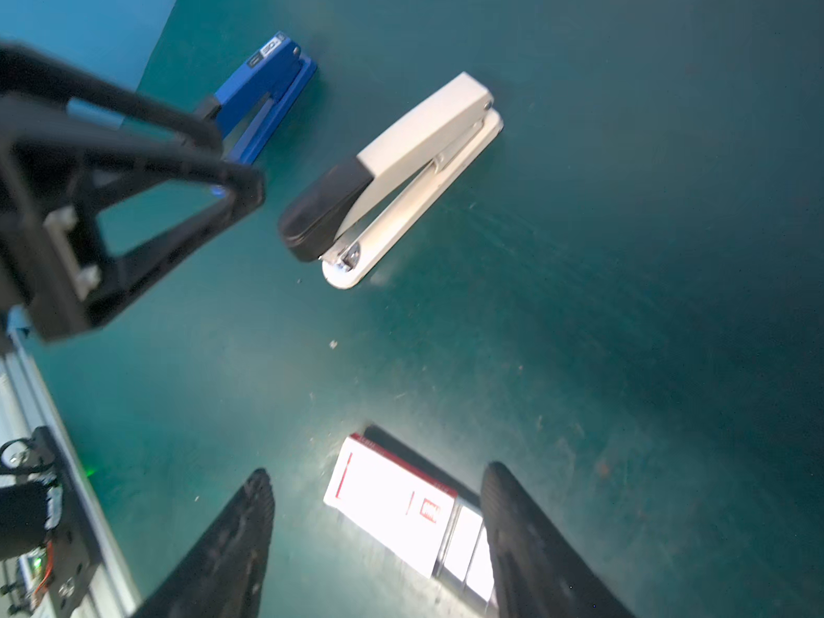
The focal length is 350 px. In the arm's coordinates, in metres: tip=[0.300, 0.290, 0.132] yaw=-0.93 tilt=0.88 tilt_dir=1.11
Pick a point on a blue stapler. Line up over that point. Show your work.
Blue stapler: at (267, 94)
Going straight down, the gripper lands at: (470, 439)
Gap right in the image: about -0.161 m
Gap up in the image: about 0.277 m
Image right, in the arm's axes = (cos(yaw), sin(yaw)) = (cos(-0.93), sin(-0.93)) = (0.598, -0.802)
Image up, in the arm's axes = (-sin(yaw), cos(yaw)) = (0.802, 0.598)
Move = gap right * image right + gap up * image up = -0.161 * (0.598, -0.802) + 0.277 * (0.802, 0.598) = (0.126, 0.295) m
Target = tip + move = (0.300, 0.290) + (0.126, 0.295) = (0.426, 0.585) m
Distance to move = sqrt(0.126^2 + 0.295^2) = 0.321 m
Already lined up (within 0.02 m)? 0.321 >= 0.02, so no
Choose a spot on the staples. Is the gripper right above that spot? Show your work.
Staples: at (463, 538)
Going straight down, the gripper lands at: (470, 439)
Gap right in the image: about -0.006 m
Gap up in the image: about -0.044 m
Image right, in the arm's axes = (cos(yaw), sin(yaw)) = (cos(-0.93), sin(-0.93)) = (0.598, -0.802)
Image up, in the arm's axes = (-sin(yaw), cos(yaw)) = (0.802, 0.598)
Move = gap right * image right + gap up * image up = -0.006 * (0.598, -0.802) + (-0.044) * (0.802, 0.598) = (-0.039, -0.021) m
Target = tip + move = (0.300, 0.290) + (-0.039, -0.021) = (0.261, 0.269) m
Distance to move = sqrt((-0.039)^2 + (-0.021)^2) = 0.044 m
Lined up (within 0.02 m)? 0.044 >= 0.02, so no
